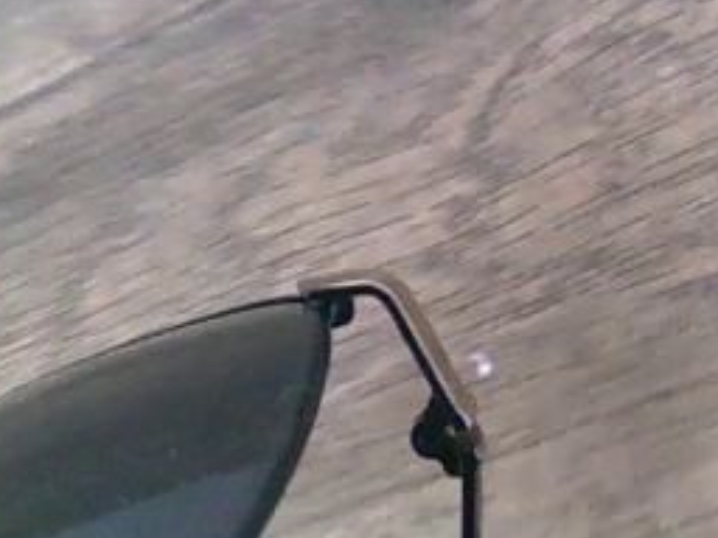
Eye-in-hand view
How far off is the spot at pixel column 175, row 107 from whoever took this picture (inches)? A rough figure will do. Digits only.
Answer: 5
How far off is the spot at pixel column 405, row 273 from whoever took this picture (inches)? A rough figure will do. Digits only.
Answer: 5
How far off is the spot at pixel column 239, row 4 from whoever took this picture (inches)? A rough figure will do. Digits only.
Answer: 5
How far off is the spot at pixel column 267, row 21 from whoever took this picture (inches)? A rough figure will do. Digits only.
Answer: 5
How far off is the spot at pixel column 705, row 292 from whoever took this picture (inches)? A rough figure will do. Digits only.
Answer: 5
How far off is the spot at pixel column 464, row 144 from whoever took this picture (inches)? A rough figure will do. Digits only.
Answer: 5
